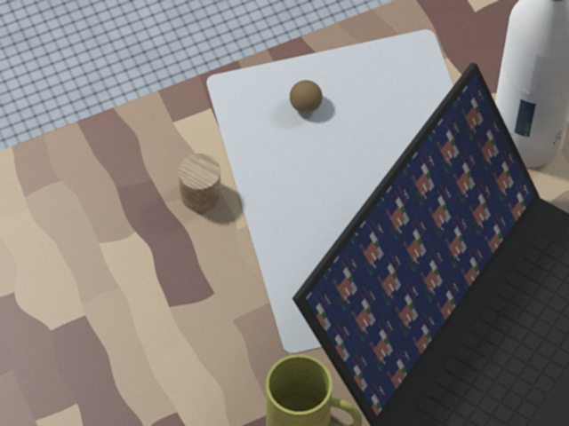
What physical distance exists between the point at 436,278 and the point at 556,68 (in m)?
0.266

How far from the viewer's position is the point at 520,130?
237.8 centimetres

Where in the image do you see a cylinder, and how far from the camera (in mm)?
(200,182), 2370 mm

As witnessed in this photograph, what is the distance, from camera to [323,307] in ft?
7.083

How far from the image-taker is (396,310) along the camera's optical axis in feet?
7.386

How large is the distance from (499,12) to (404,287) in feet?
1.532

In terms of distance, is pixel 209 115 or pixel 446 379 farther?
pixel 209 115

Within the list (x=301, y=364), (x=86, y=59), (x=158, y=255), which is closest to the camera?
(x=301, y=364)

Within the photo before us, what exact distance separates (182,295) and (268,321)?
0.104 meters

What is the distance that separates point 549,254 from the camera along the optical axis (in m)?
2.371

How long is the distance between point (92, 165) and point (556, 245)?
55.2 cm

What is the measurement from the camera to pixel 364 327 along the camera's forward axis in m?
2.216

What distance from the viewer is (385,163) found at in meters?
2.444

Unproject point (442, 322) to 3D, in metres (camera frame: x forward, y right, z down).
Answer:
(2.316, 0.177, 0.123)

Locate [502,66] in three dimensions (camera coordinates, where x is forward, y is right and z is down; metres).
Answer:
(2.331, 0.246, -0.166)

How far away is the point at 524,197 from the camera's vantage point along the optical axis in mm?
2388

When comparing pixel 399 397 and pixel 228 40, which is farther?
pixel 228 40

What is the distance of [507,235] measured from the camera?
7.797 feet

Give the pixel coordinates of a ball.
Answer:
(306,96)
